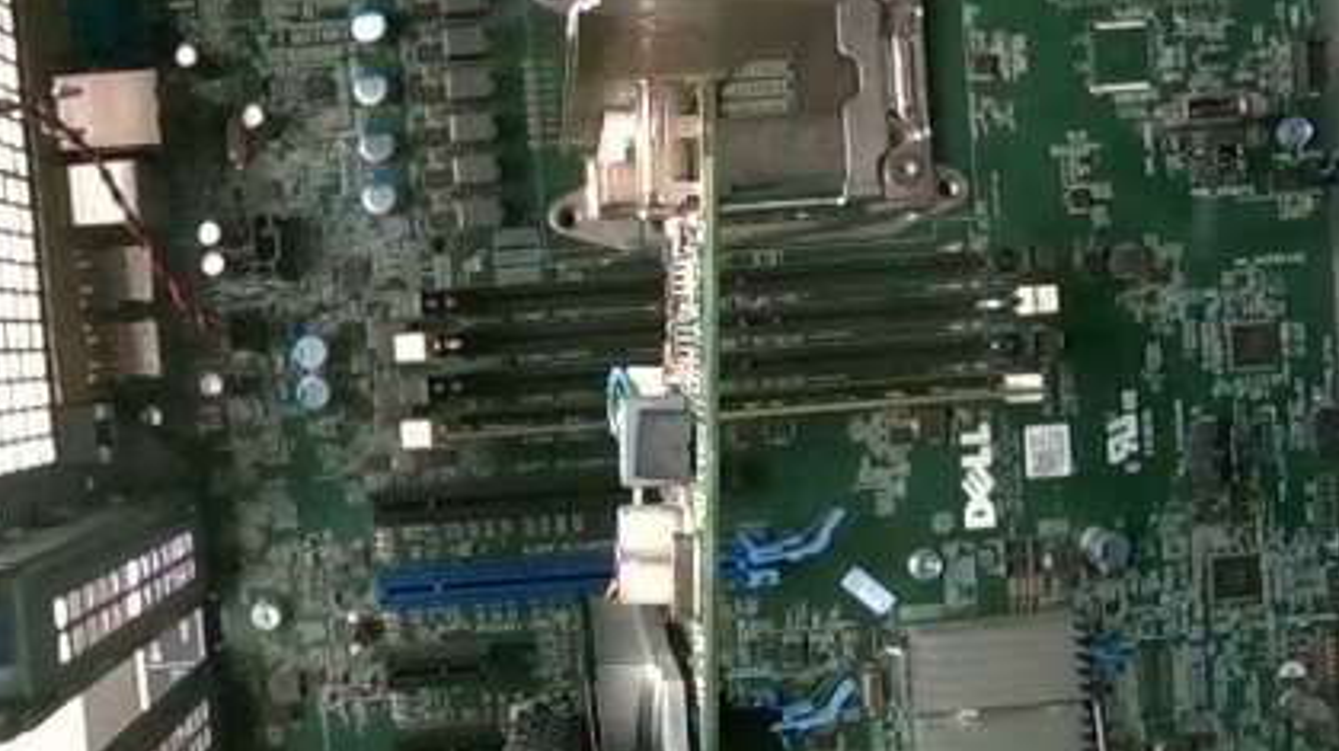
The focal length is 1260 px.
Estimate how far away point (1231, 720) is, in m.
0.32
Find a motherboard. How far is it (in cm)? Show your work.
Location: (1014, 436)
Endpoints: (192, 347), (1328, 288)
Size in the image = sqrt((1328 - 192)**2 + (347 - 288)**2) = 1138 px
Actual size ~ 28.3 cm
Depth = focal length * actual size / size in the image = 1260 * 28.3 / 1138 = 31.3 cm
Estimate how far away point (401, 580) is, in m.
0.31
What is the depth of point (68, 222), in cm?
28.4
